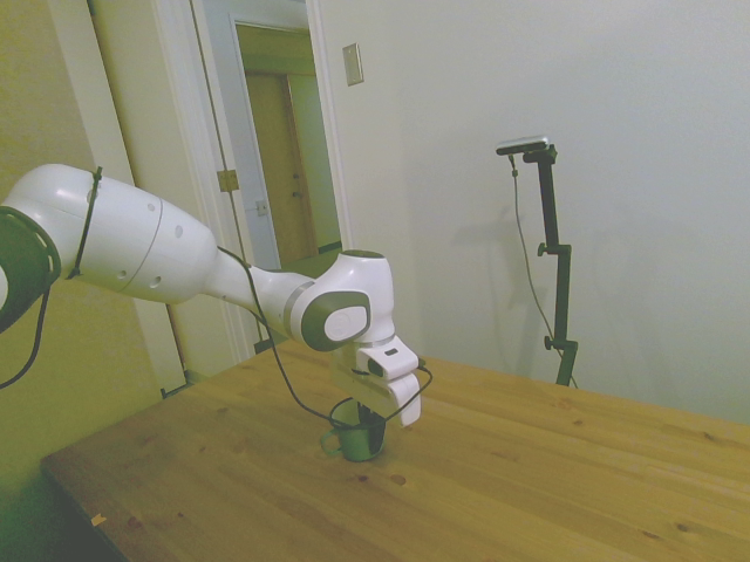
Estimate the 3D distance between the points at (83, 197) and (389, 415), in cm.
48.8
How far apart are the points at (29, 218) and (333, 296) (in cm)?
33.7
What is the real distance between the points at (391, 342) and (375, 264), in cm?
12.8
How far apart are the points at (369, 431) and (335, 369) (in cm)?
11.8
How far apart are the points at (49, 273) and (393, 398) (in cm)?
45.9
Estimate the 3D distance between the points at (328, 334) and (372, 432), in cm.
24.2
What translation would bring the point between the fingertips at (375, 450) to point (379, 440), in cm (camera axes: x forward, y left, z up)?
-1.6, -0.6, 2.2
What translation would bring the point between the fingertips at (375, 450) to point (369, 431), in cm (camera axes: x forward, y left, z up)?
-1.8, 1.0, 3.8
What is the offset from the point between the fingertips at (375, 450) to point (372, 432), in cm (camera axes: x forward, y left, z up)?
-2.3, 0.6, 3.8
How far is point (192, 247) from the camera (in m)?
0.48
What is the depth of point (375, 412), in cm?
74.2
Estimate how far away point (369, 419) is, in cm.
76.0
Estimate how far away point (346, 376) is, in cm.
77.6
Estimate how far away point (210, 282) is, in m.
0.60
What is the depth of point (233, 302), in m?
0.66
